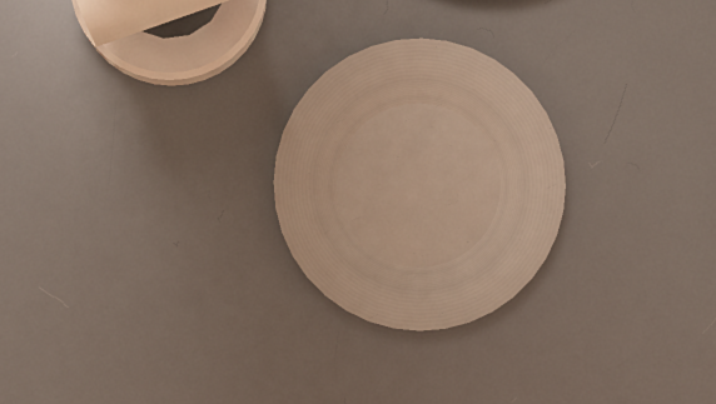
- please estimate depth for the plate @ (x=419, y=184)
I need it in millimetres. Use a full sentence.
- The camera's distance to the plate @ (x=419, y=184) comes out to 1033 mm.
- Is the spot at pixel (x=480, y=131) nearer than 500 mm to the camera or not?
- No.
- Camera distance of the spot at pixel (x=11, y=30) (millimetres)? Use a full sentence.
- The spot at pixel (x=11, y=30) lies at roughly 1026 mm from the camera.
- Tell me the distance between the plate @ (x=419, y=184) and the spot at pixel (x=11, y=30). I need it in millimetres. Use a full sentence.
- Measured point to point, the plate @ (x=419, y=184) and the spot at pixel (x=11, y=30) are 277 mm apart.
